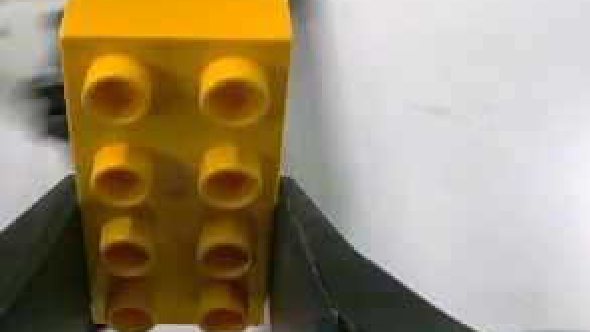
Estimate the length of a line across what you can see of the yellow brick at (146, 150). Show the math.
Real size ≈ 3.1 cm
Endpoints: (73, 149), (280, 153)
Apparent size = √((280 − 73)² + (153 − 149)²) = 207 px
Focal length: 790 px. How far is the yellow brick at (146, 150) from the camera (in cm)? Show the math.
Distance = focal length × real size / apparent size = 790 × 3.1 / 207 = 11.8 cm
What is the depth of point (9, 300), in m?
0.087
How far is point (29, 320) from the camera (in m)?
0.094
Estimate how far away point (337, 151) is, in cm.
50.9
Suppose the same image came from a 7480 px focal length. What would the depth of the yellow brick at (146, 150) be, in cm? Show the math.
Distance = focal length × real size / apparent size = 7480 × 3.1 / 207 = 112.0 cm
